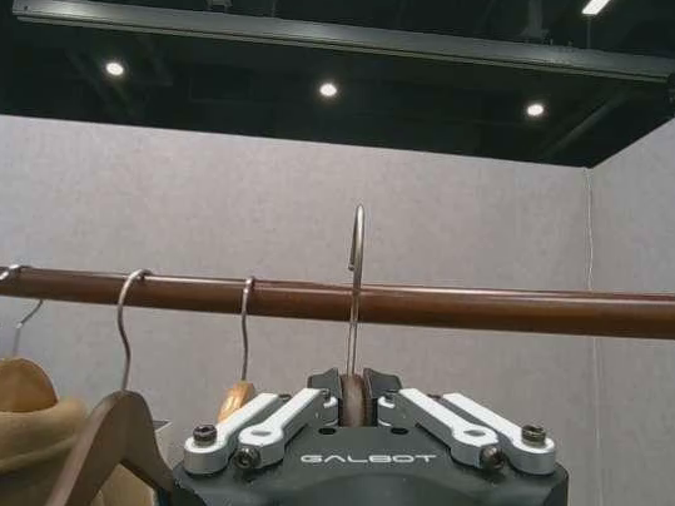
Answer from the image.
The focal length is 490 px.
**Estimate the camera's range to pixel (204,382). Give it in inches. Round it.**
73 inches.

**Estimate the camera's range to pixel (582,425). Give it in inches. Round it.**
73 inches.

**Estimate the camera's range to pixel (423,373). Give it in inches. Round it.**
75 inches.

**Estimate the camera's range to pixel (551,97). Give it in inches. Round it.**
186 inches.

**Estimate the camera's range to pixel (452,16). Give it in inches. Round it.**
170 inches.

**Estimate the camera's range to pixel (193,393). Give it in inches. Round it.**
73 inches.

